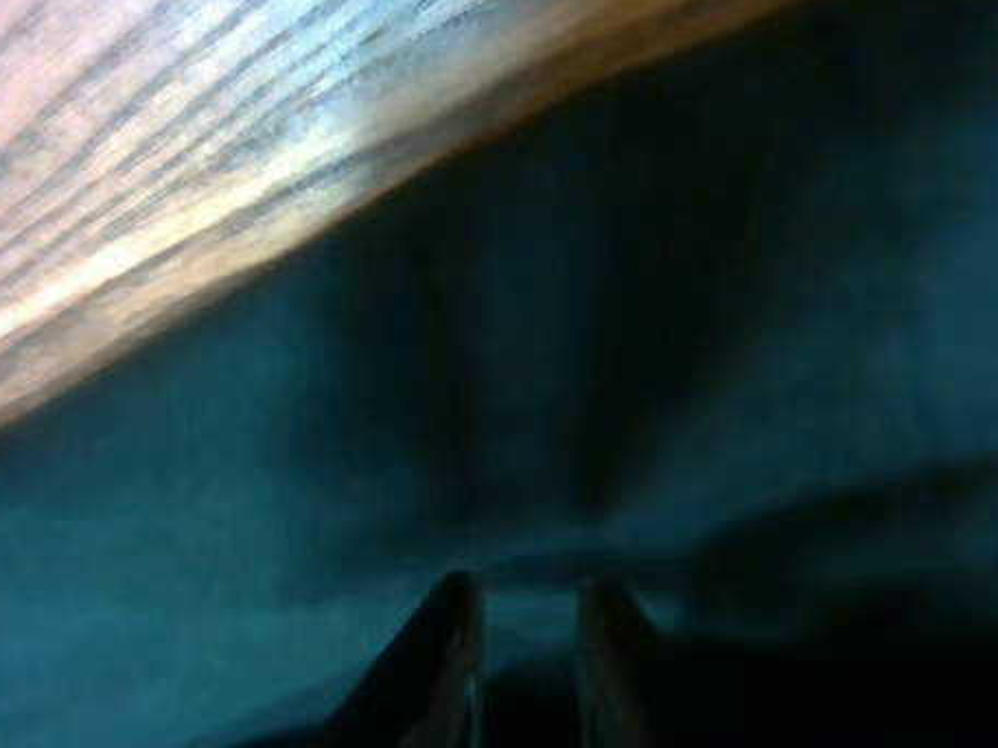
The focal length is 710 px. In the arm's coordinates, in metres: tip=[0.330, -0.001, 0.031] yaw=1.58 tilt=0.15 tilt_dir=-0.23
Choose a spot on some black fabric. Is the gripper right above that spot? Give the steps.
Black fabric: at (662, 361)
Going straight down, the gripper lands at: (535, 438)
Gap right in the image ≈ 0.020 m
Gap up in the image ≈ 0.017 m
Image right, in the arm's axes = (cos(yaw), sin(yaw)) = (cos(1.58), sin(1.58)) = (-0.009, 1.000)
Image up, in the arm's axes = (-sin(yaw), cos(yaw)) = (-1.000, -0.009)
Move = gap right * image right + gap up * image up = 0.020 * (-0.009, 1.000) + 0.017 * (-1.000, -0.009) = (-0.017, 0.020) m
Goal = tip + move = (0.330, -0.001) + (-0.017, 0.020) = (0.313, 0.019) m
Length of the move = sqrt((-0.017)^2 + 0.020^2) = 0.026 m
Lined up (within 0.02 m)? 0.026 >= 0.02, so no
